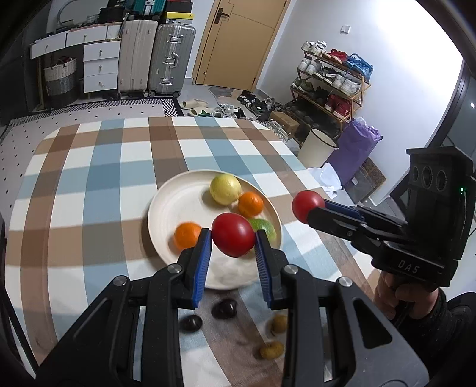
Prompt: From this photo, how wide is the green-yellow fruit located at (x=225, y=188)?
1) 15.2 centimeters
2) 4.7 centimeters
3) 8.4 centimeters
Response: 2

Prompt: Tell which is farther away: the shoe rack located at (x=357, y=100) or the plate located at (x=184, y=198).
1) the plate
2) the shoe rack
Response: 2

